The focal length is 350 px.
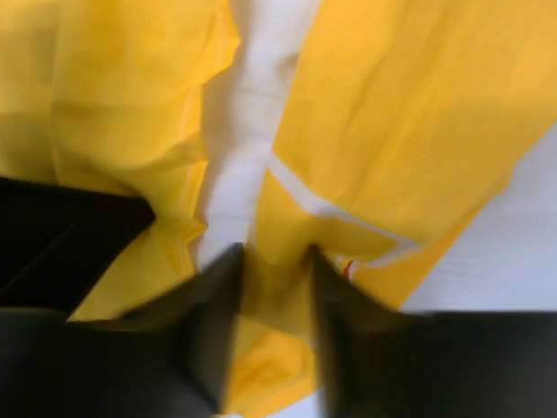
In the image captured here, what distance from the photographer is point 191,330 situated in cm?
7.0

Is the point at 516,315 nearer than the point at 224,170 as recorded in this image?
Yes

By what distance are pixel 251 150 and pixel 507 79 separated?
0.096m

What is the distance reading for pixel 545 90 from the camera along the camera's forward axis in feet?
0.379

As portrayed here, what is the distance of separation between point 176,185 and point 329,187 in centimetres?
7.2

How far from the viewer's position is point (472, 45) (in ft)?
0.379

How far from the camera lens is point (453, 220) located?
0.453ft

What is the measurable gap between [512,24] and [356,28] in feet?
0.164

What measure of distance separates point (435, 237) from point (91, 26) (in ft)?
0.554

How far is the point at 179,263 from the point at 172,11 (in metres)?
0.111

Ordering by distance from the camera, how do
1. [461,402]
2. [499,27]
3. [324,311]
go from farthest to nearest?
[499,27]
[324,311]
[461,402]

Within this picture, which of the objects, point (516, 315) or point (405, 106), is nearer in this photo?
point (516, 315)

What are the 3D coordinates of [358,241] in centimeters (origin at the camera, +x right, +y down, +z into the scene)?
(3.2, 1.3, 13.9)

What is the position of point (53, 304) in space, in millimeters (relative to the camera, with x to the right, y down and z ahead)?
(-82, 35, 130)

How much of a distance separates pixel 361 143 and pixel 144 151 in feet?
0.309

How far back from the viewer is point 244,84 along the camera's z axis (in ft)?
0.455

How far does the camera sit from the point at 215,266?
0.377 ft

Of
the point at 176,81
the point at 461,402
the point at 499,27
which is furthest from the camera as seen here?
the point at 176,81

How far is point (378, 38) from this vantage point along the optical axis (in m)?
0.119

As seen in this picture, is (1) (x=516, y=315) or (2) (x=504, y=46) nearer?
(1) (x=516, y=315)

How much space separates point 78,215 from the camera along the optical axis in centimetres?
14.6

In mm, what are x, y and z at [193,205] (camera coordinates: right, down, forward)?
(-39, -1, 164)

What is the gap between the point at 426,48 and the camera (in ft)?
0.388
